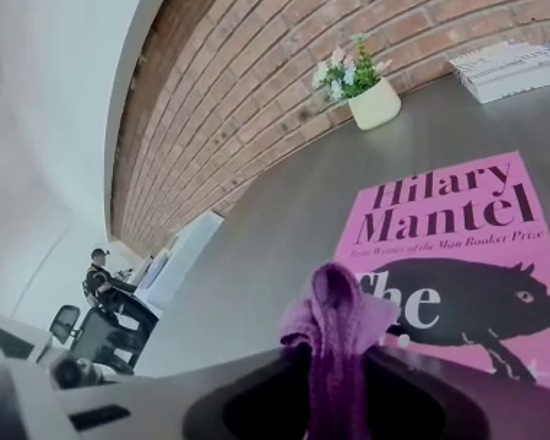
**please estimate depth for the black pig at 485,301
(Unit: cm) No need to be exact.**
7 centimetres

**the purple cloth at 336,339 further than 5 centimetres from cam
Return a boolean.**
true

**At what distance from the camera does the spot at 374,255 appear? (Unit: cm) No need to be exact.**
15 centimetres

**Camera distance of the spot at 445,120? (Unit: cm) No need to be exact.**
25 centimetres

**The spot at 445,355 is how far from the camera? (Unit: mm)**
72 millimetres

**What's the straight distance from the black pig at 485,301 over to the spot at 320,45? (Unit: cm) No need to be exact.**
65 centimetres

